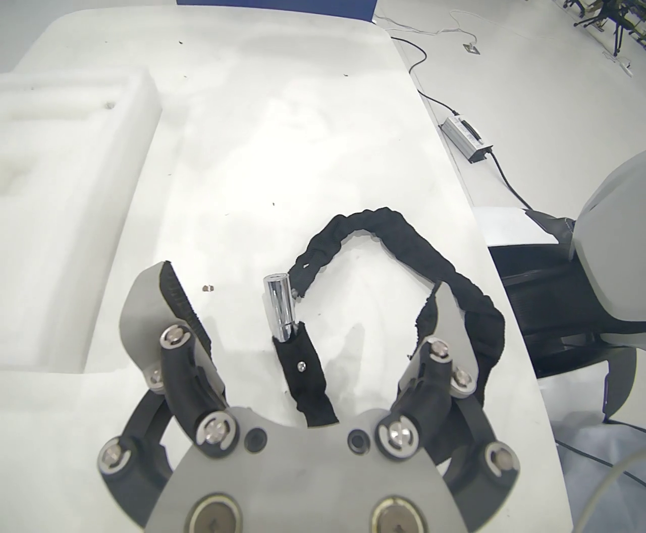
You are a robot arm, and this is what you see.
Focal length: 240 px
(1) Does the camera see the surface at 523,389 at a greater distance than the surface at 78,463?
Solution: yes
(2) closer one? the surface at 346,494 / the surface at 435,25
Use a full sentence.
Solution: Between the surface at 346,494 and the surface at 435,25, the lens is nearest to the surface at 346,494.
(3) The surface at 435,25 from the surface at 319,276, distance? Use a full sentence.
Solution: From the surface at 435,25 to the surface at 319,276 it is 282.7 cm.
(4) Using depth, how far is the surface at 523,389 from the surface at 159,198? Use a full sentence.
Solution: distance from the surface at 523,389 to the surface at 159,198 is roughly 38.6 cm
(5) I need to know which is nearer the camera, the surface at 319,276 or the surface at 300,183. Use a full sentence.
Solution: Checking the surface at 319,276 against the surface at 300,183, the one with less depth is the surface at 319,276.
